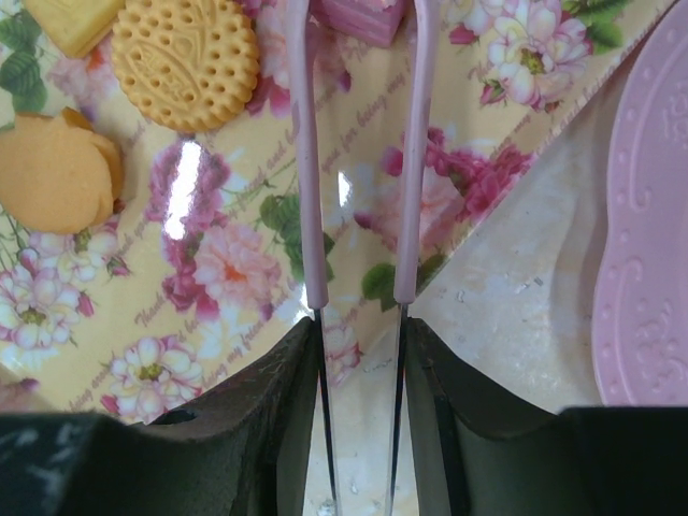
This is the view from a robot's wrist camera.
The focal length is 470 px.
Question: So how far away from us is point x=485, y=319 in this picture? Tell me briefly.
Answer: Approximately 16.6 cm.

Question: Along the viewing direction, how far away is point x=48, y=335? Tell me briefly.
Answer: Estimated at 18.6 cm.

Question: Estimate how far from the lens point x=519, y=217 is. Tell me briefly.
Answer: It's roughly 15.9 cm from the lens.

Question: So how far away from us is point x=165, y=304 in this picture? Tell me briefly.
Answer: 17.8 cm, roughly.

